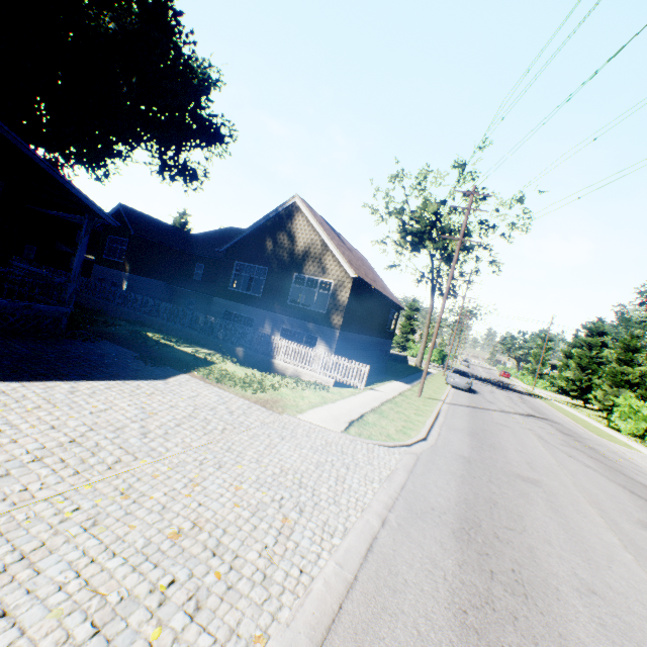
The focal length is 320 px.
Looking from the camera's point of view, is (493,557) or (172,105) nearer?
(493,557)

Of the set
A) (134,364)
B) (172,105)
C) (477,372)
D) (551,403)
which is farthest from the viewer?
(477,372)

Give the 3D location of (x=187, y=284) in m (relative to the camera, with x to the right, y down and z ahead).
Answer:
(-12.85, -3.68, 30.58)

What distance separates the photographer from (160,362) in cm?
1153

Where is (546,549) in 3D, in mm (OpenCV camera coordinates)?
(3986, 4041, 5785)

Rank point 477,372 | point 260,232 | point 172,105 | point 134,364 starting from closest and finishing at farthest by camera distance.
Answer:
point 134,364 < point 260,232 < point 172,105 < point 477,372

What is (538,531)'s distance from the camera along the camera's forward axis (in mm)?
6379

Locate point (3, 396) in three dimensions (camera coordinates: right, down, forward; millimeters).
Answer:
(-6197, 1420, 6266)

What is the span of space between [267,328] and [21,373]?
47.3 ft

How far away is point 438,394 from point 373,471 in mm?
14830

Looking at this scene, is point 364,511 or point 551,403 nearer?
point 364,511

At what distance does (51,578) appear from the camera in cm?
301

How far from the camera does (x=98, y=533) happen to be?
12.0 feet

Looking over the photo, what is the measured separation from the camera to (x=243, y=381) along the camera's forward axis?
11773mm

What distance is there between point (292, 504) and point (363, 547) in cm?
121

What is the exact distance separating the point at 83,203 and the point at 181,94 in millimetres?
22741

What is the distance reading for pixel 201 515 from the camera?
433 cm

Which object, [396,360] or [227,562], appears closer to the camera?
[227,562]

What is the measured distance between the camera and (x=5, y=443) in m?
4.88

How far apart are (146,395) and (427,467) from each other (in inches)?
288

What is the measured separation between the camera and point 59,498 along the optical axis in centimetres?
405

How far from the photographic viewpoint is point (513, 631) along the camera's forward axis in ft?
12.5

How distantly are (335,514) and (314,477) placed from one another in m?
1.02
